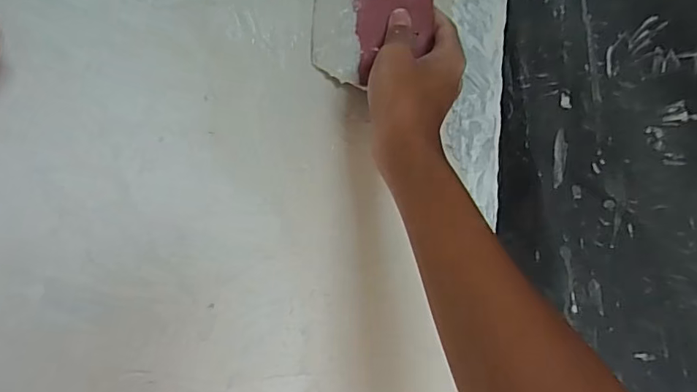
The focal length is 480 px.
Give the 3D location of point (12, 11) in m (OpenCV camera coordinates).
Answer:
(-0.196, -0.108, 0.267)

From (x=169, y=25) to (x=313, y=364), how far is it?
280 mm

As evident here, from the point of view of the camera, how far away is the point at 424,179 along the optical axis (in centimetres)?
30.8

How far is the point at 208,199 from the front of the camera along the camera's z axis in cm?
34.3

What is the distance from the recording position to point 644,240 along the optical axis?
40.6 centimetres

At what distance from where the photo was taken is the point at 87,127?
0.979ft

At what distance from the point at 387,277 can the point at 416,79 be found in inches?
6.93

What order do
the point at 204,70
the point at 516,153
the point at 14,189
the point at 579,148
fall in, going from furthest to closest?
the point at 516,153, the point at 579,148, the point at 204,70, the point at 14,189

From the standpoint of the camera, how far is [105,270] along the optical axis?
312 millimetres

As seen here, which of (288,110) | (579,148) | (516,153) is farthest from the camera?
(516,153)

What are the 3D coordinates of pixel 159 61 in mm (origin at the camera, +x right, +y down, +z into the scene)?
(-129, -92, 318)

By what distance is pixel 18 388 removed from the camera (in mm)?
290

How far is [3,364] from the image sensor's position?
11.22 inches

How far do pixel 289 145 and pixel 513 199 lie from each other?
25.7 centimetres

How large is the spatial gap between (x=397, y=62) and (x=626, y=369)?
334mm

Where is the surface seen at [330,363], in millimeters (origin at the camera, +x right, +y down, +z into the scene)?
(-16, 138, 400)

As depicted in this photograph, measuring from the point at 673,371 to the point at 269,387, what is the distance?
0.321m

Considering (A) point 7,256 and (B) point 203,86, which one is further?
(B) point 203,86

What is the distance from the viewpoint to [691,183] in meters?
0.362

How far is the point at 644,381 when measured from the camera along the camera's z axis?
42.1 centimetres

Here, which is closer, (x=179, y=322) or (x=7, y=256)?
(x=7, y=256)

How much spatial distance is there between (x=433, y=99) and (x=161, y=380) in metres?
0.272

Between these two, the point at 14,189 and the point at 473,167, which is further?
the point at 473,167
